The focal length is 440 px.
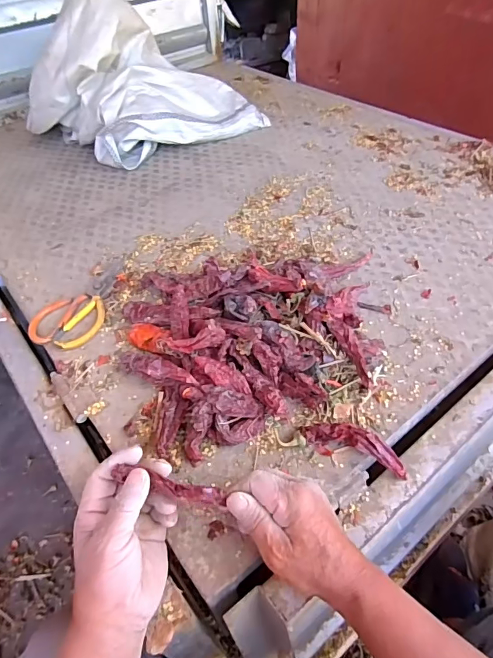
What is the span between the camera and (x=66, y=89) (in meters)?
0.91

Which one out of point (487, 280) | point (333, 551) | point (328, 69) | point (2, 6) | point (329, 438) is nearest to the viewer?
point (333, 551)

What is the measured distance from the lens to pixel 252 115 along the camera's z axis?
1.01 metres

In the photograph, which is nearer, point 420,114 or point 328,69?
point 420,114

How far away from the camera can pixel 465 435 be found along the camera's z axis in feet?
1.58

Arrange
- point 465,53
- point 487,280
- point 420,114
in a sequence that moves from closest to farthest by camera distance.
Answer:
point 487,280, point 465,53, point 420,114

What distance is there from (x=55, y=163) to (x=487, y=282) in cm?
89.7

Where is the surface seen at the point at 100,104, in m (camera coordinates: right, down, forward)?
(-0.299, -0.457, 0.890)

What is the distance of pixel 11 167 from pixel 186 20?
739 millimetres

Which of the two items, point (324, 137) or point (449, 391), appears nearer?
point (449, 391)

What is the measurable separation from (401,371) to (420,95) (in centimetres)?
137.6

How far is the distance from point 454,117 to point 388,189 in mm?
879

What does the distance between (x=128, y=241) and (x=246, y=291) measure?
0.986 ft

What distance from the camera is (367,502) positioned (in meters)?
0.43

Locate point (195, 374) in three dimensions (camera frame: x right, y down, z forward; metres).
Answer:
(-0.058, 0.053, 0.504)

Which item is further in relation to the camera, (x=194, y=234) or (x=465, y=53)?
(x=465, y=53)

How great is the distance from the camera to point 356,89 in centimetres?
171.3

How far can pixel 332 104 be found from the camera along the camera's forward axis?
109.5 centimetres

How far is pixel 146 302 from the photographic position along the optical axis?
2.015ft

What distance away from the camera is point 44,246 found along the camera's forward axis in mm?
741

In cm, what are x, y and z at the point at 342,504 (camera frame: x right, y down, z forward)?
(9.5, 17.3, 43.1)

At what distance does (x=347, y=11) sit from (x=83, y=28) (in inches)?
44.72

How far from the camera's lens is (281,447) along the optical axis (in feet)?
1.52
